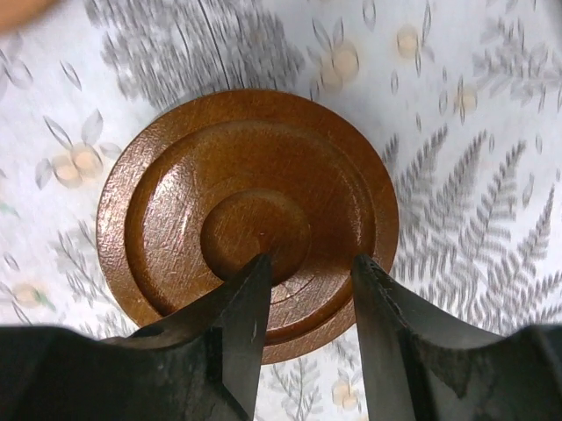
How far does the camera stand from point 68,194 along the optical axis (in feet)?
0.455

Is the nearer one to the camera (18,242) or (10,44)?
(10,44)

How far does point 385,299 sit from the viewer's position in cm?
9.3

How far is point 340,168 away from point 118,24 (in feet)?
0.278

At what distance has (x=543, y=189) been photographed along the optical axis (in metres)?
0.160

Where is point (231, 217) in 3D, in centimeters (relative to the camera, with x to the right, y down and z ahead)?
(-1.7, 0.2, 13.9)

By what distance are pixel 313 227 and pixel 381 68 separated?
0.207ft

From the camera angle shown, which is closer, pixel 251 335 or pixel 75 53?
pixel 251 335

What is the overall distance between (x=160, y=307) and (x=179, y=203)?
0.043 meters

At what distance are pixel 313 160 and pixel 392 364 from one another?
0.078 meters

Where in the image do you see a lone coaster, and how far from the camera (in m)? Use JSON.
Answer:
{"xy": [244, 175], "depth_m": 0.134}

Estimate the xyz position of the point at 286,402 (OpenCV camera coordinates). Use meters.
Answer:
(0.003, 0.093, 0.182)

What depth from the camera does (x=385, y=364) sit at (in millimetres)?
77

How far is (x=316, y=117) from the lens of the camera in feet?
0.421

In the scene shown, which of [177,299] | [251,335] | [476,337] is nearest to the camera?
[476,337]

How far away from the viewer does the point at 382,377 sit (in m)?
0.082

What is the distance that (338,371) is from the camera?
18.0cm

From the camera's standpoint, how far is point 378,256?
148 mm
